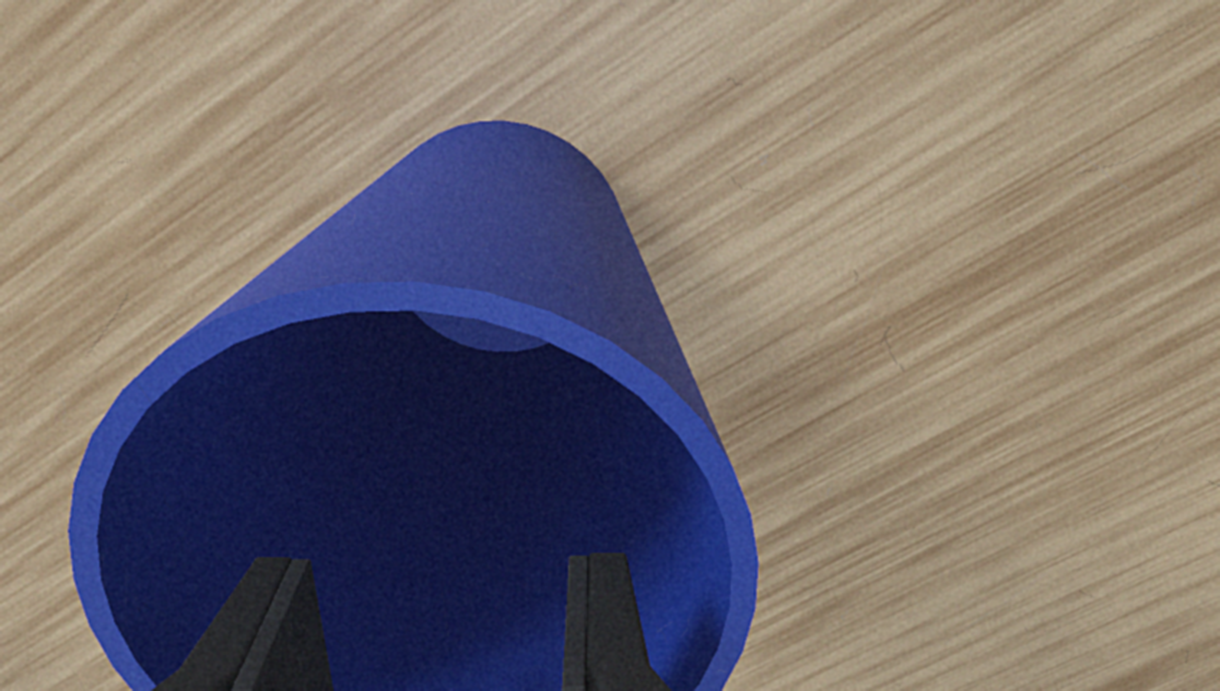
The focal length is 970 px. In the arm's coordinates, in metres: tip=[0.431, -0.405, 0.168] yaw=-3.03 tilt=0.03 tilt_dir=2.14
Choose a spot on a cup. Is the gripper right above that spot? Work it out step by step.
Cup: pixel (428, 441)
Where the gripper would land: (512, 281)
Offset right in the image ≈ -0.014 m
Offset up in the image ≈ -0.018 m
Image right, in the arm's axes = (cos(yaw), sin(yaw)) = (cos(-3.03), sin(-3.03)) = (-0.994, -0.111)
Image up, in the arm's axes = (-sin(yaw), cos(yaw)) = (0.111, -0.994)
Move = offset right × image right + offset up × image up = -0.014 × (-0.994, -0.111) + (-0.018) × (0.111, -0.994) = (0.012, 0.019) m
Goal = tip + move = (0.431, -0.405) + (0.012, 0.019) = (0.443, -0.386) m
Distance to move = √(0.012² + 0.019²) = 0.022 m
Lined up (within 0.02 m)? 0.022 ≥ 0.02, so no
